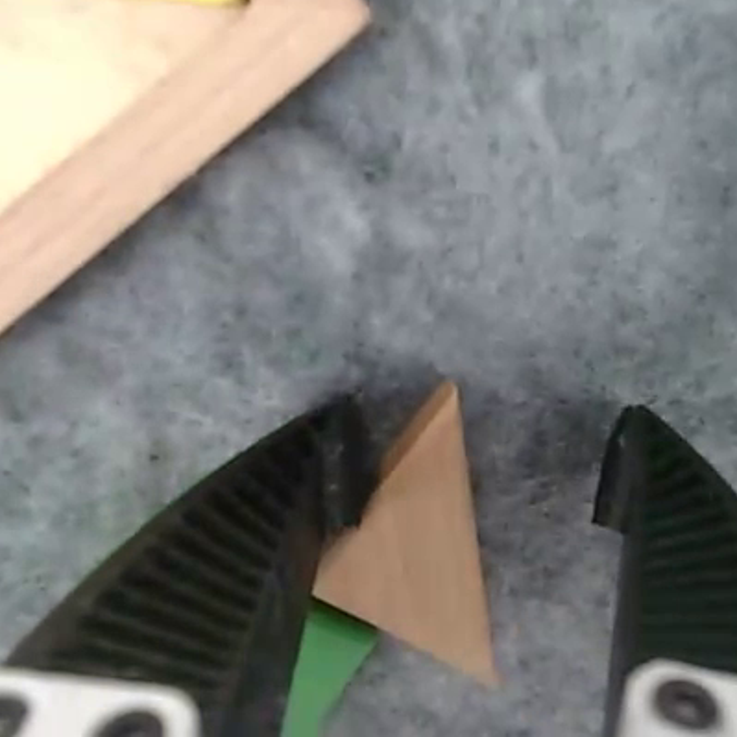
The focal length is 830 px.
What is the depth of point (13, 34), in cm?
9.9
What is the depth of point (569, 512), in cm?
12.9
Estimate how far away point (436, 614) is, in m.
0.125
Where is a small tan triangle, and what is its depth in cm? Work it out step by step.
Position in the image: (403, 571)
Edges: (326, 554), (476, 532)
Size in pixels = sqrt((476 - 326)**2 + (554 - 532)**2) = 152 px
Physical size ~ 2.2 cm
Depth = focal length * physical size / size in pixels = 830 * 2.2 / 152 = 12.0 cm
